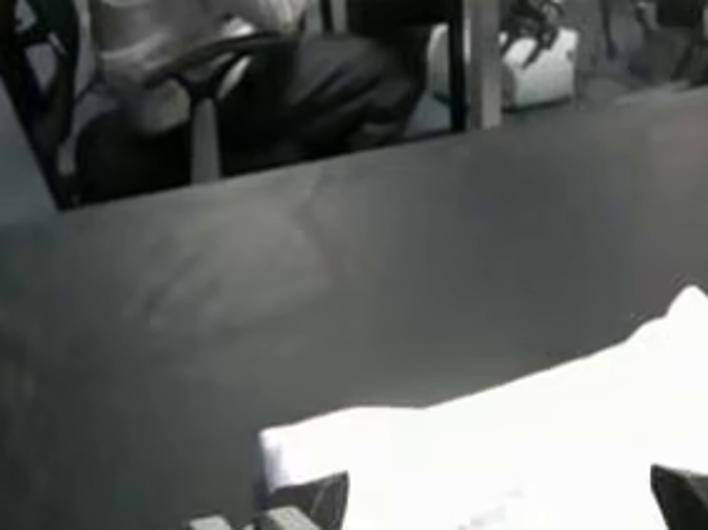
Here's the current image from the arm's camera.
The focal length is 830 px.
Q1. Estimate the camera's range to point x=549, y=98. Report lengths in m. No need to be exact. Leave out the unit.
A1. 3.0

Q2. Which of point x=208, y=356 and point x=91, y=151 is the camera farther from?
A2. point x=91, y=151

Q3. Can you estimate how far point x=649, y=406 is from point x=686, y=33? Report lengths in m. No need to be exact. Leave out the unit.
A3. 1.9

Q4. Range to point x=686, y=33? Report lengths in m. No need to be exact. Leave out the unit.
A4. 2.0

